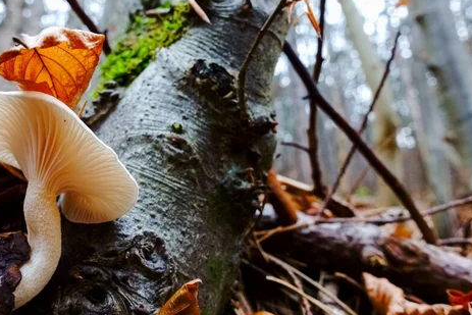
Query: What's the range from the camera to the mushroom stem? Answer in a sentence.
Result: Looking through the camera, the mushroom stem is about 16.2 centimeters away.
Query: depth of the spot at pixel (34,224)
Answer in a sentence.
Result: Along the camera's viewing axis, the spot at pixel (34,224) is 16.2 centimeters out.
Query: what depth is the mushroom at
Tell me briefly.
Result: The mushroom sits 16.6 centimeters from the camera.
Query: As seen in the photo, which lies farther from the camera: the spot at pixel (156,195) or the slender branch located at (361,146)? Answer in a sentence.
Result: Between the spot at pixel (156,195) and the slender branch located at (361,146), the greater distance from the camera belongs to the slender branch located at (361,146).
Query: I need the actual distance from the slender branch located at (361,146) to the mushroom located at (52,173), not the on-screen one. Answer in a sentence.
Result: The Euclidean distance from the slender branch located at (361,146) to the mushroom located at (52,173) measures 20.1 centimeters.
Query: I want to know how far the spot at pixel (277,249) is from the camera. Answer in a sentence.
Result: The depth at the spot at pixel (277,249) is 26.4 centimeters.
